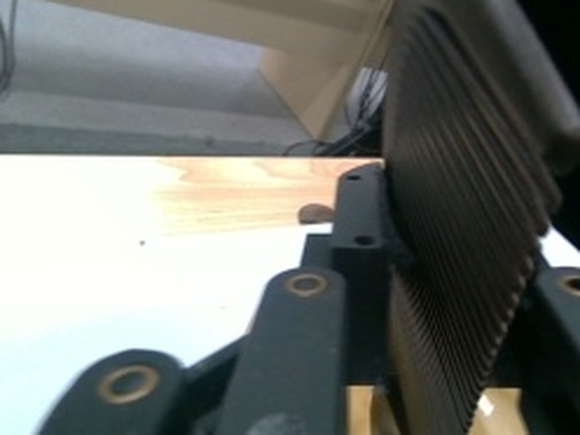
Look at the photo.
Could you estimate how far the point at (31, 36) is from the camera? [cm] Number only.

181.1

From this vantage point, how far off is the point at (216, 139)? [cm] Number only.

172.9

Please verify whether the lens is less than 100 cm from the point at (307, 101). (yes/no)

No

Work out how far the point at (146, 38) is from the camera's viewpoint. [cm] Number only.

210.7

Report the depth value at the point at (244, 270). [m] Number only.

0.296

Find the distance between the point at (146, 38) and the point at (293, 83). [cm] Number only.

61.8

